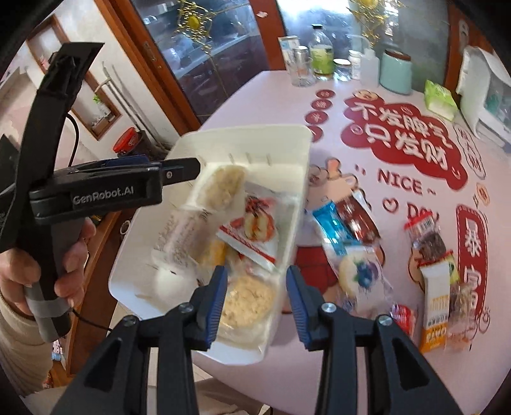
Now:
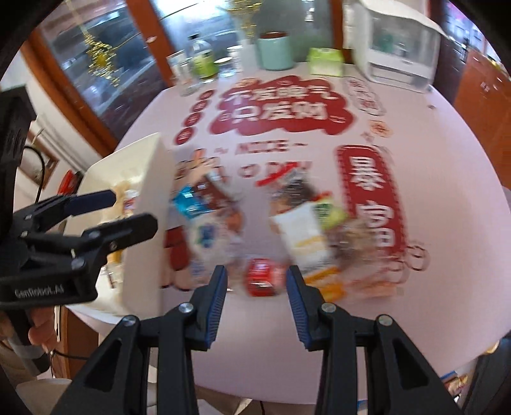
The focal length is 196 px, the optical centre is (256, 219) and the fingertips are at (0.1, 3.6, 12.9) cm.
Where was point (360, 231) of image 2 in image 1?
[468, 295]
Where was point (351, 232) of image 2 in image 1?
[464, 296]
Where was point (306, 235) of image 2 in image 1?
[441, 292]
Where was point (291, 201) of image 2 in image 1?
[429, 254]
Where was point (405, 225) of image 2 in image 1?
[485, 292]
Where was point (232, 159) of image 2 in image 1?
[372, 185]
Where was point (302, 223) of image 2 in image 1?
[441, 281]
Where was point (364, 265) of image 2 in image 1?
[459, 323]
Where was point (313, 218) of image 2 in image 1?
[448, 278]
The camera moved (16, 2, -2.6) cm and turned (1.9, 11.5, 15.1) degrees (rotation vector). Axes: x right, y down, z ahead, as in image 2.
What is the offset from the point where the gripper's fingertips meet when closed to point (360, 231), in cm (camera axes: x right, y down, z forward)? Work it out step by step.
In image 1: (468, 295)
Lens distortion: too large to triangulate
Depth ≈ 21.0 cm
Right of the camera ≈ 12.4 cm
Down from the camera ≈ 1.3 cm
From the fingertips = (right, down, depth) - fingertips = (12.4, 1.3, 21.0) - (0.1, 3.6, 12.9) = (12.3, -2.3, 8.1) cm
Between the fingers? no
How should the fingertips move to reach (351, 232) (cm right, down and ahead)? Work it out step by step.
In image 1: (464, 296)
Lens distortion: too large to triangulate
Depth ≈ 21.2 cm
Right of the camera ≈ 11.2 cm
Down from the camera ≈ 1.5 cm
From the fingertips = (right, down, depth) - fingertips = (11.2, 1.5, 21.2) - (0.1, 3.6, 12.9) = (11.1, -2.1, 8.3) cm
Between the fingers? no
